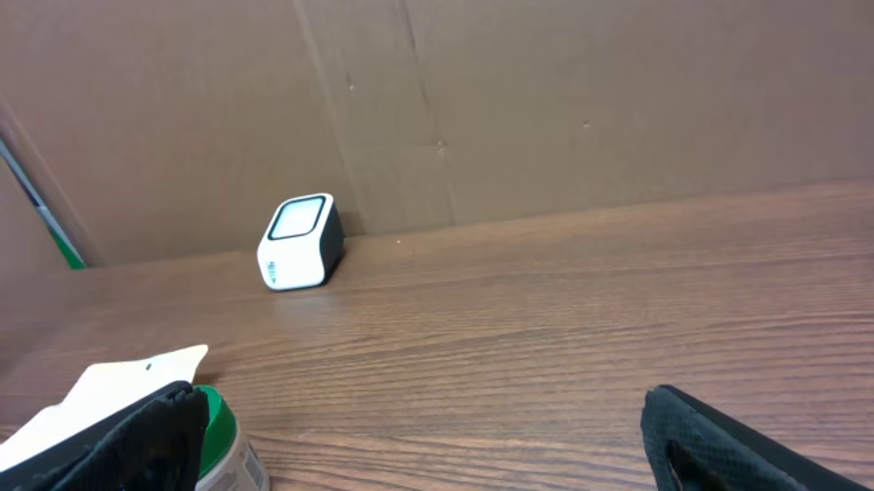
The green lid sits 26.3 centimeters from the camera.
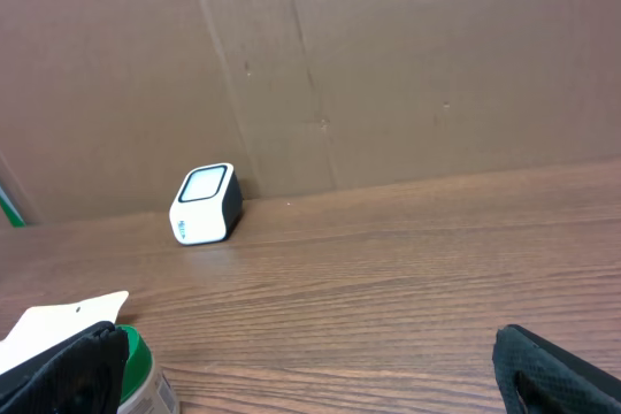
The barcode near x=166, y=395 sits 28.9 centimeters from the camera.
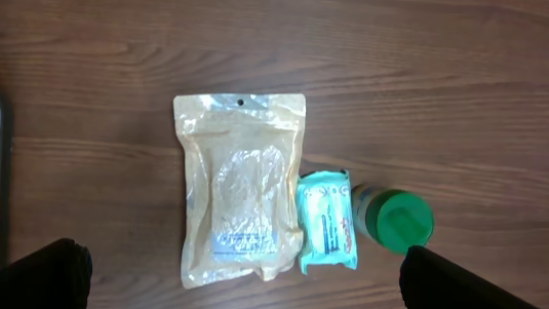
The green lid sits 35.6 centimeters from the camera.
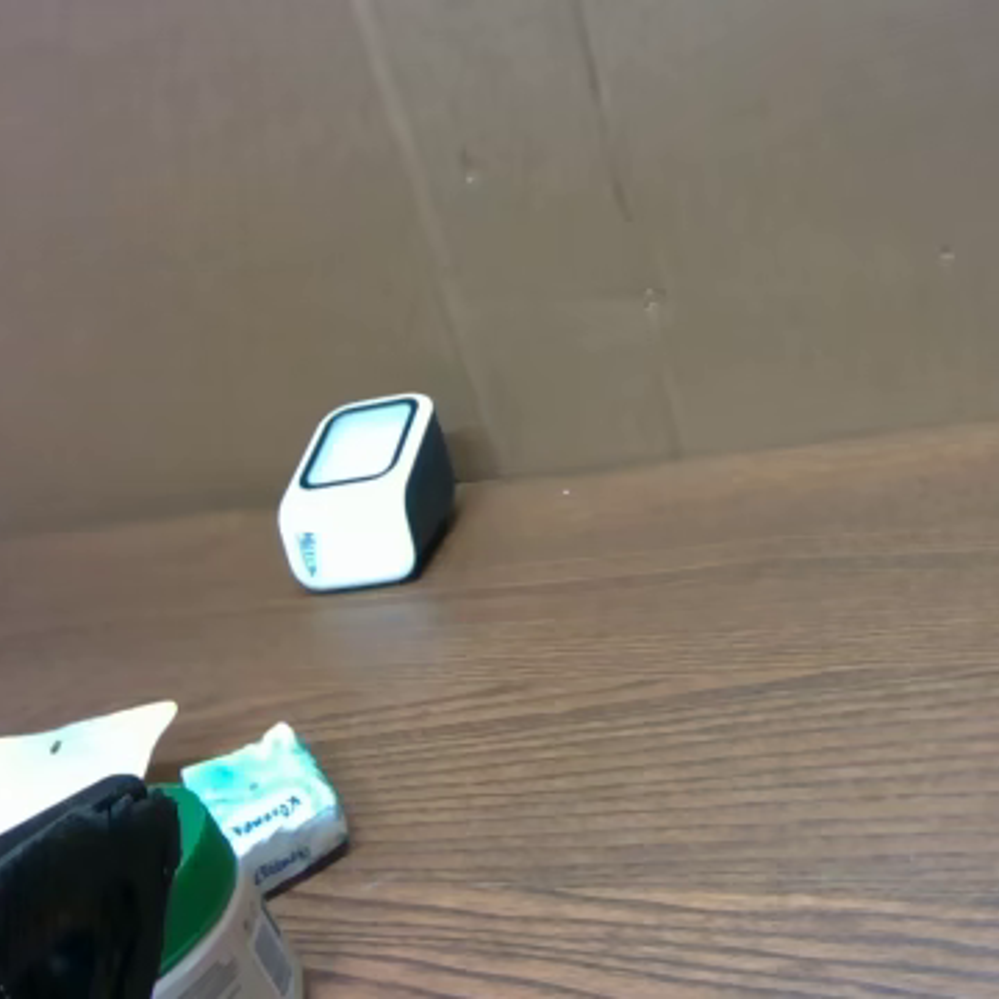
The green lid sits 26.2 centimeters from the camera.
